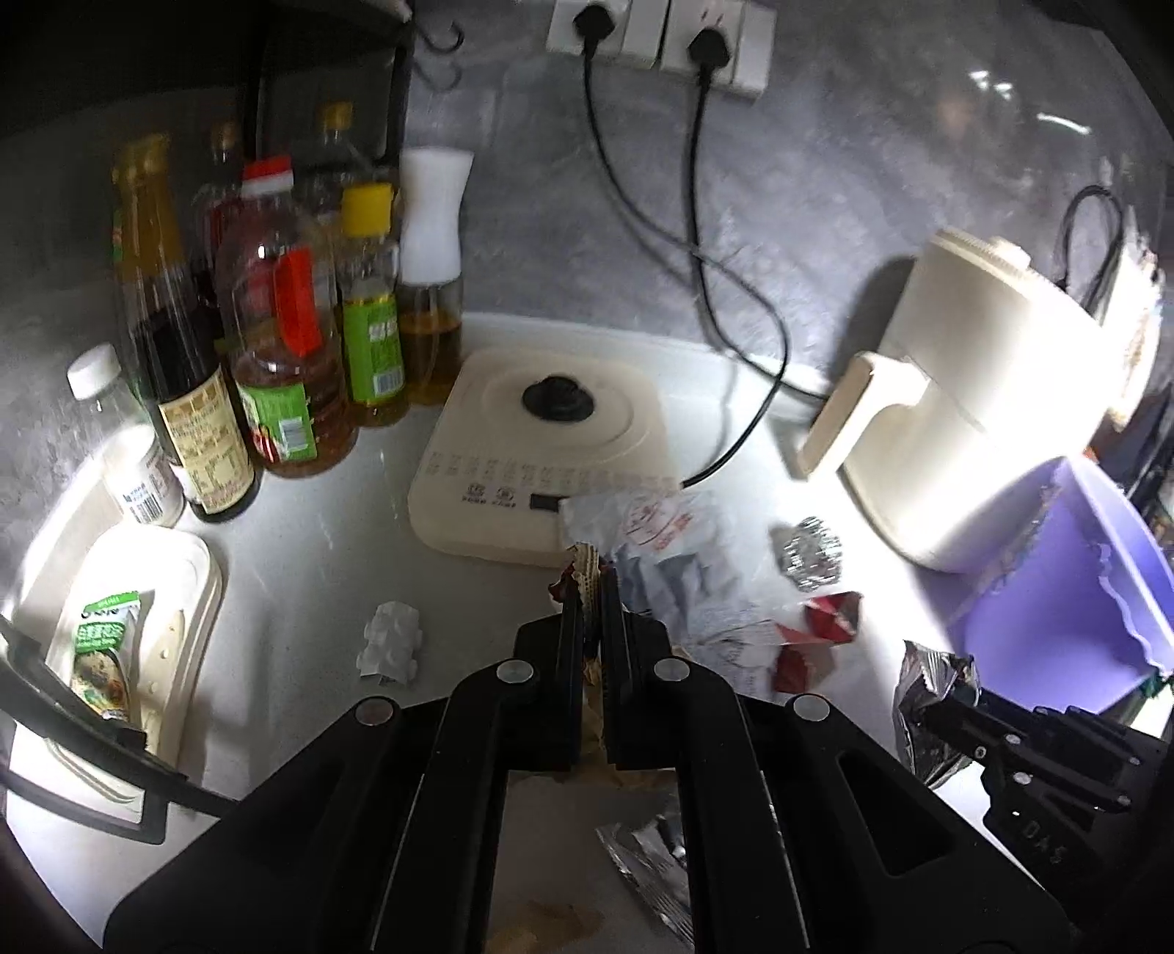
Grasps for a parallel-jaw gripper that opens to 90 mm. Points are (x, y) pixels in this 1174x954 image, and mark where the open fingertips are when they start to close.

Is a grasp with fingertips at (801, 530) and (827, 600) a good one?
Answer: Yes

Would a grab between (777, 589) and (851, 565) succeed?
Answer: Yes

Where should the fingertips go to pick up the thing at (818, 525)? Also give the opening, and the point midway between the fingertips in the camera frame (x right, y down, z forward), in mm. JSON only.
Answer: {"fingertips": [[766, 572], [847, 559]], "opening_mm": 79, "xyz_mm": [158, 66, 285]}

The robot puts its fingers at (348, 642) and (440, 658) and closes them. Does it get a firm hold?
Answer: Yes

